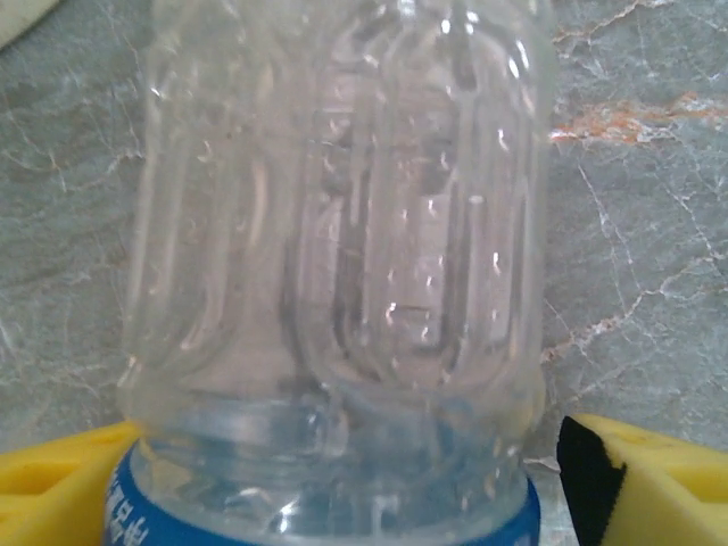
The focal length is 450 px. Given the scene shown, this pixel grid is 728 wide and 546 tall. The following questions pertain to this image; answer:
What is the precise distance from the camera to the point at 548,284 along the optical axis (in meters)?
0.108

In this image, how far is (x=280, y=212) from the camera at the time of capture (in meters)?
0.105

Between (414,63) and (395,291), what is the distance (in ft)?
0.182

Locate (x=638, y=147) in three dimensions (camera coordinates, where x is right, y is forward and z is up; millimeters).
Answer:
(69, 110, 31)

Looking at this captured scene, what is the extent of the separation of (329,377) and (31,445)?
72 mm

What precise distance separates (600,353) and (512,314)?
0.024 meters

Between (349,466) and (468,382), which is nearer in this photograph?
(349,466)

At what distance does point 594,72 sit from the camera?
0.110 m

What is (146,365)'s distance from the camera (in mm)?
103

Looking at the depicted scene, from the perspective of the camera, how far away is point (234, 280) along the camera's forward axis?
0.330ft

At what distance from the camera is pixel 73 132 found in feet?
0.341

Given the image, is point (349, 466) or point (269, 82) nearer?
point (349, 466)

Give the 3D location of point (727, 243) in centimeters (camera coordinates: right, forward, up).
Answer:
(9.2, 11.0, 0.7)

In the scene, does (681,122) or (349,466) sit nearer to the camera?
(349,466)

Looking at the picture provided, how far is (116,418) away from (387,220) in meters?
0.078

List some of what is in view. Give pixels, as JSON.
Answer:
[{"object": "blue label", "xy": [139, 521]}]

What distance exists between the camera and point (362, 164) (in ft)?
0.350

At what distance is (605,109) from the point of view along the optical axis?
110mm
